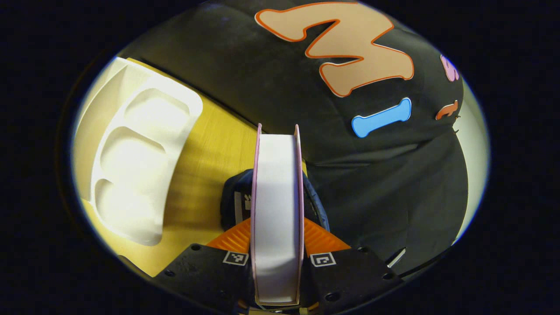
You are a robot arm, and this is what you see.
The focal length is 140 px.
So how far is point <281, 250> from point <306, 56>? (Unit: meters)
The distance separating point <281, 250> and point <306, 56> is roughly 0.358 metres.
camera distance: point <228, 111> less than point <244, 68>?
nope
What's the camera's distance to point <380, 107>? (Unit: meters)
The camera is separated from point <380, 107> by 0.321 metres.
depth of point <306, 56> relative to point <231, 236>, how much more
(Unit: meters)
The range offset of point <306, 56> beyond point <231, 236> is 0.125 metres.
distance from point <228, 111> to point <231, 236>? (Unit: meters)
The vector from point <228, 111> to point <231, 236> has a length of 0.430 metres.
how far is it point <322, 238> to point <380, 107>
(Unit: meters)
The 3D distance between point <322, 238> and point <380, 107> comes to 0.438 metres.
What depth would a depth sensor at the camera report for point <281, 250>? (Unit: meters)
The z-distance from the camera to point <281, 250> is 0.084 metres.
distance camera point <322, 238>
(Unit: meters)
From the viewpoint of this photo, point <322, 238> is 0.091 metres away.
